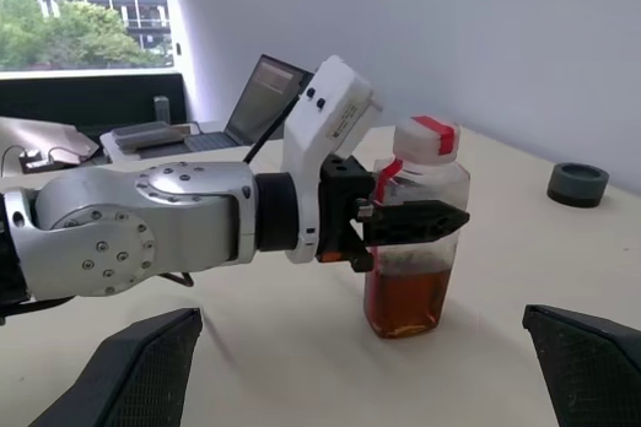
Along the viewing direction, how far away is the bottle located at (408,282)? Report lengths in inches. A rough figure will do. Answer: Looks like 14 in.
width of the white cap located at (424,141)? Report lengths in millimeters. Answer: 43 mm or so.
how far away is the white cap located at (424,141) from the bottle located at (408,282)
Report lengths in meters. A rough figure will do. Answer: It comes to 0.10 m.
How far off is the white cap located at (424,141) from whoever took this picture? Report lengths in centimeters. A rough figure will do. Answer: The depth is 31 cm.
